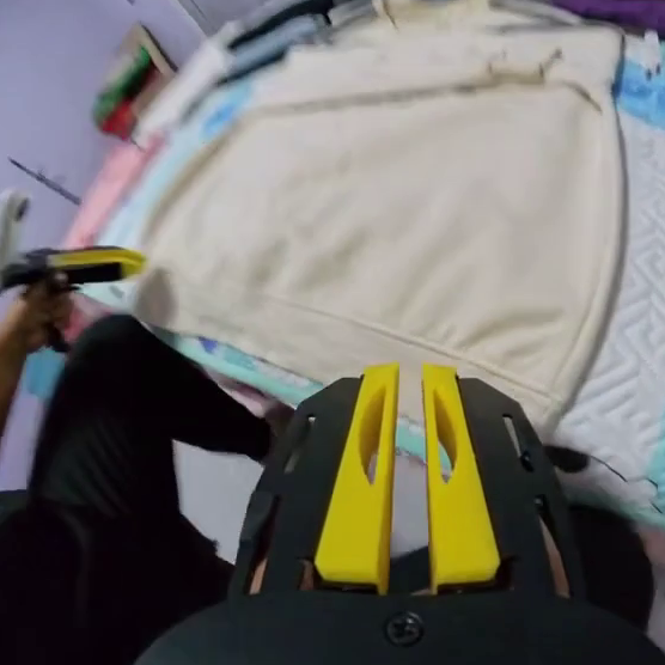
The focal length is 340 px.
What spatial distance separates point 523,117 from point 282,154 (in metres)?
0.302

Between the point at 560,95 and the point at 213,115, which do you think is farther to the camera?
the point at 213,115

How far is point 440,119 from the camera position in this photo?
31.5cm

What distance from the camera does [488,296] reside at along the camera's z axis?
21.3 centimetres

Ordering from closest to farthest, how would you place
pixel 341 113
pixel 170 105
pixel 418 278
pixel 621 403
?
pixel 621 403 → pixel 418 278 → pixel 341 113 → pixel 170 105

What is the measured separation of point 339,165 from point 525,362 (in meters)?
0.297

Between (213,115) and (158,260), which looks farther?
(213,115)

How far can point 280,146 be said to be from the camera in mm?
450

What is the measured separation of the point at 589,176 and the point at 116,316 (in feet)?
2.300

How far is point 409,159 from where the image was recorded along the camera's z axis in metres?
0.311

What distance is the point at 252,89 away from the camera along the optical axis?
25.63 inches

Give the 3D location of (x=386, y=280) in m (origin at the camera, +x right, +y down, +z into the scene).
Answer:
(0.042, -0.042, 0.265)

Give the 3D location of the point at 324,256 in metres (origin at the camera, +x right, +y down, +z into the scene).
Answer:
(-0.009, -0.069, 0.311)

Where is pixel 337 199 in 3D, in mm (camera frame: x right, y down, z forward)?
(2, -136, 337)

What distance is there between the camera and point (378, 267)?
27.5 cm

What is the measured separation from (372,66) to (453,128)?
0.817 feet

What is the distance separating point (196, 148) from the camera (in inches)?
24.75

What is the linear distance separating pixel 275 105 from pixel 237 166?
0.163 meters

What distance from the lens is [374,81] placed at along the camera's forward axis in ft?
1.333

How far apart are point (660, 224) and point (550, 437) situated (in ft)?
0.635

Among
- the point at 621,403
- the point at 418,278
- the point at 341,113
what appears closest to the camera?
the point at 621,403

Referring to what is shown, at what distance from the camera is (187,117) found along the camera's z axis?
0.769 metres

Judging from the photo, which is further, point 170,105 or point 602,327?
point 170,105
